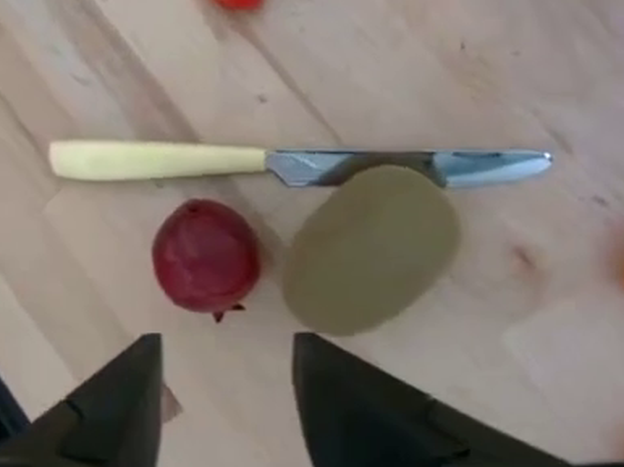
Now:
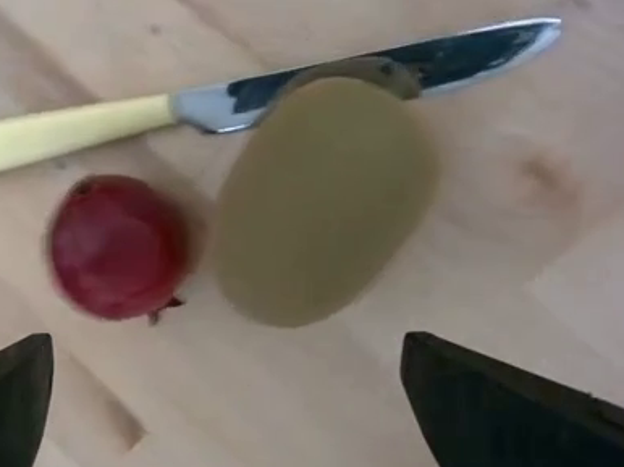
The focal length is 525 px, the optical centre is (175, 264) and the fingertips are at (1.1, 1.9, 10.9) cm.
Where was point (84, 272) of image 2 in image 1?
[183, 270]
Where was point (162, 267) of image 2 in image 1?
[241, 278]
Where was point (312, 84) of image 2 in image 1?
[380, 167]
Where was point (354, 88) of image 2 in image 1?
[412, 176]
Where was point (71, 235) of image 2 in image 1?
[179, 240]
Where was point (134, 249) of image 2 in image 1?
[226, 261]
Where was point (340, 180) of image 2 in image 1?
[393, 237]
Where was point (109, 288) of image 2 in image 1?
[198, 286]
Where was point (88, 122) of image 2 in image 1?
[198, 157]
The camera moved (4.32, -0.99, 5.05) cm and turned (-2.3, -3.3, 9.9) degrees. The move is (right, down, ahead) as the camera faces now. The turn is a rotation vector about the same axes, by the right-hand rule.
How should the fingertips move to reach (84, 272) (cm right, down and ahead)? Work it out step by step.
Match in image 1: (183, 270)
Lens distortion: small
With the camera's turn undone = (183, 270) rotated by (2.3, 3.3, -9.9) degrees = (212, 245)
Shift in x = 212 - 84 = 128 px
Pixels from centre = 212 - 175 = 37 px
Depth = (focal length * move right - pixels from centre * move ahead) / shift = (525 * 4.32 - 37 * 5.05) / 128 = (2268 - 186.85) / 128 = 2081.15 / 128 = 16.3 cm
Right of the camera = (x - centre x) * depth / focal length = (84 - 175) * 16.3 / 525 = -2.8 cm
Down from the camera = (y - centre y) * depth / focal length = (272 - 264) * 16.3 / 525 = 0.2 cm
From the fingertips = (right, down, depth) - fingertips = (-2.8, 0.2, 16.3) - (1.1, 1.9, 10.9) = (-3.9, -1.7, 5.4) cm
Would closing now pinch that exact spot? no
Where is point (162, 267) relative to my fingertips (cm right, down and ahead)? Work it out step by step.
Match in image 1: (241, 278)
Lens distortion: small
With the camera's turn undone = (241, 278) rotated by (2.3, 3.3, -9.9) degrees = (271, 243)
Shift in x = 271 - 162 = 109 px
Pixels from centre = 271 - 175 = 96 px
Depth = (focal length * move right - pixels from centre * move ahead) / shift = (525 * 4.32 - 96 * 5.05) / 109 = (2268 - 484.8) / 109 = 1783.2 / 109 = 16.4 cm
Right of the camera = (x - centre x) * depth / focal length = (162 - 175) * 16.4 / 525 = -0.4 cm
Down from the camera = (y - centre y) * depth / focal length = (267 - 264) * 16.4 / 525 = 0.1 cm
From the fingertips = (right, down, depth) - fingertips = (-0.4, 0.1, 16.4) - (1.1, 1.9, 10.9) = (-1.5, -1.8, 5.5) cm
Would closing now pinch that exact spot? no
